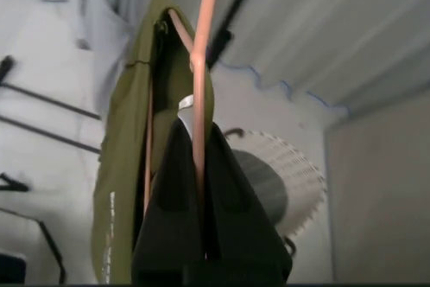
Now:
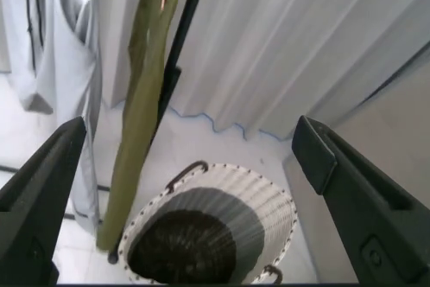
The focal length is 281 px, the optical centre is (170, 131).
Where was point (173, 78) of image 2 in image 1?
[225, 44]
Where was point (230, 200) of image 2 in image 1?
[261, 166]
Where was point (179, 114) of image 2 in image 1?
[224, 64]
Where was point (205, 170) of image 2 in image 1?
[240, 137]
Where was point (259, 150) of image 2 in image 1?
[302, 114]
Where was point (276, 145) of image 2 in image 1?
[322, 111]
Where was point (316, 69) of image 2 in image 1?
[391, 35]
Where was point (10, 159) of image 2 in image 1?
[56, 92]
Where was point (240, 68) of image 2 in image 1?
[301, 24]
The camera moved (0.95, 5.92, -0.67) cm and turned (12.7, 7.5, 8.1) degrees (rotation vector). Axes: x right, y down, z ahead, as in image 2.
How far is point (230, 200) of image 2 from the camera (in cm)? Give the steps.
Match in image 1: (261, 166)
Lens distortion: small
With the camera's turn undone = (261, 166) rotated by (-12.7, -7.5, -8.1) degrees = (234, 218)
Shift in y = 218 - 200 = 18 px
Pixels from centre = 218 - 131 = 87 px
Depth = (focal length × move down - pixels from centre × move ahead) / shift = (281 × 5.92 - 87 × (-0.67)) / 18 = (1663.52 - (-58.29)) / 18 = 1721.81 / 18 = 95.7 cm
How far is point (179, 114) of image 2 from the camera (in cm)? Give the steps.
Match in image 1: (224, 64)
Lens distortion: small
With the camera's turn undone = (224, 64) rotated by (-12.7, -7.5, -8.1) degrees = (180, 124)
Shift in y = 124 - 114 = 10 px
Pixels from centre = 124 - 131 = -7 px
Depth = (focal length × move down - pixels from centre × move ahead) / shift = (281 × 5.92 - (-7) × (-0.67)) / 10 = (1663.52 - 4.69) / 10 = 1658.83 / 10 = 165.9 cm
